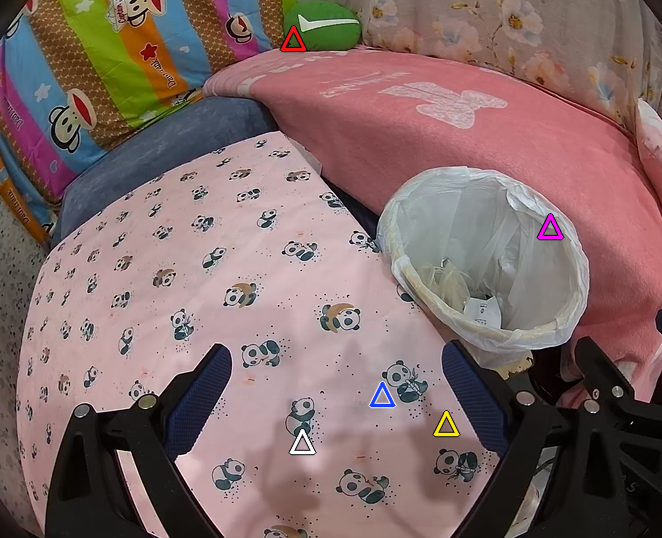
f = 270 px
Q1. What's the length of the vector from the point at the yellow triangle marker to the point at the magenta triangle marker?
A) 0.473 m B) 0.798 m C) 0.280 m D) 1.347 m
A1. C) 0.280 m

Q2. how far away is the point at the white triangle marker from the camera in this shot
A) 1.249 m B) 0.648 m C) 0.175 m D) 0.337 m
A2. C) 0.175 m

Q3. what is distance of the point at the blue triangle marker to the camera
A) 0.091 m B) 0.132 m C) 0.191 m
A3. C) 0.191 m

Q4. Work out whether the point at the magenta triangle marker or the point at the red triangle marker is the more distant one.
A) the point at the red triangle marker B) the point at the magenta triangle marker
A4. A) the point at the red triangle marker

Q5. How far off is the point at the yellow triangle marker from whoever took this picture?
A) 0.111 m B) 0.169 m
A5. B) 0.169 m

